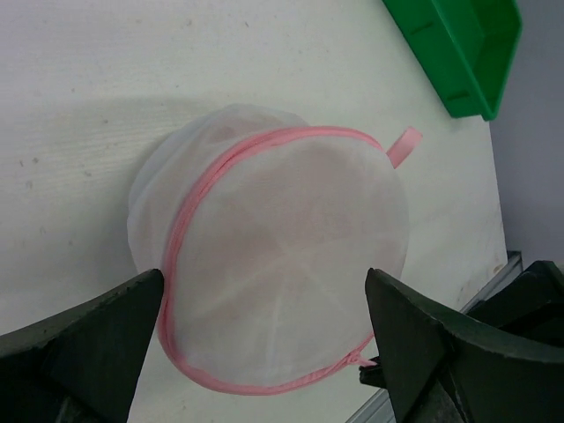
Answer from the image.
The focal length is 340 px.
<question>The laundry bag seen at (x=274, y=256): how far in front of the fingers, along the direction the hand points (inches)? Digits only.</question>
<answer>1.0</answer>
